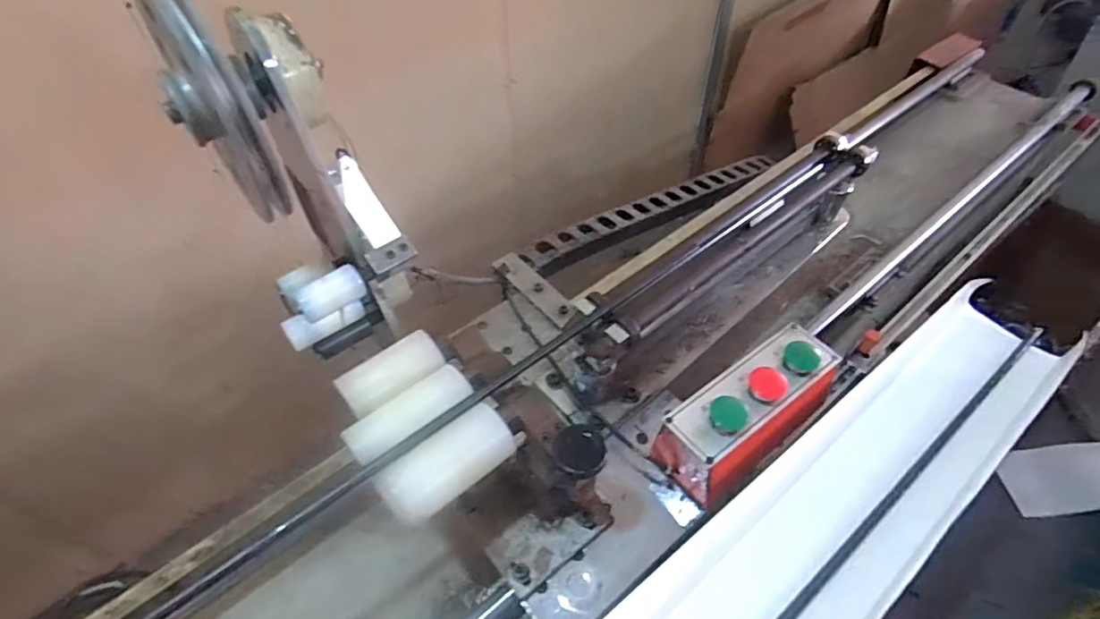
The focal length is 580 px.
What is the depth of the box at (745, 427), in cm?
65.3
